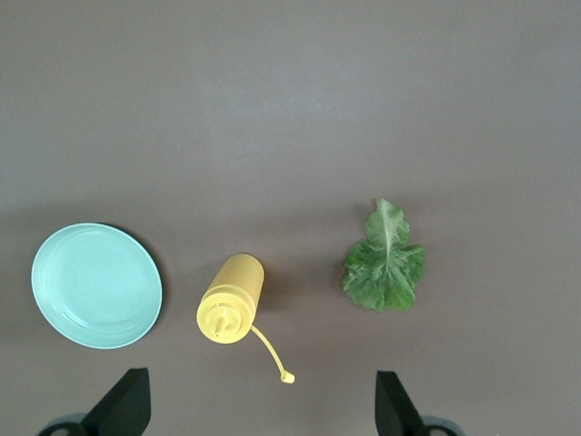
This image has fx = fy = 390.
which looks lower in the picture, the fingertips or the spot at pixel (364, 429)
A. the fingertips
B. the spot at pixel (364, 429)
B.
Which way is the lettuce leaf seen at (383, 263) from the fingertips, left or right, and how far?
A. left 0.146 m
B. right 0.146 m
B.
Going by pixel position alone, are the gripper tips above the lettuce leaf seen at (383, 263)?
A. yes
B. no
B.
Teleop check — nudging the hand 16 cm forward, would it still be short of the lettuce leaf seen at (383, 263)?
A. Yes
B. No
A.
